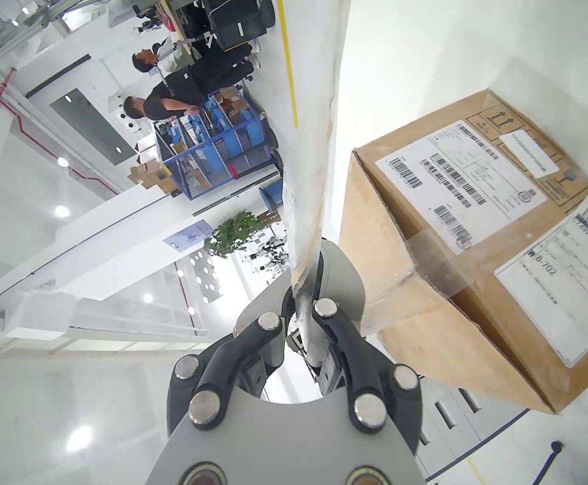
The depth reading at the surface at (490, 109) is 7.6 inches.
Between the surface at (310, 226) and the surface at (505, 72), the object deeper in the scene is the surface at (505, 72).
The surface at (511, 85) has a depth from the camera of 7.5 inches.
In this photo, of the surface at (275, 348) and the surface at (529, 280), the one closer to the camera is the surface at (275, 348).
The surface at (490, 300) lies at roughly 5.6 inches from the camera.
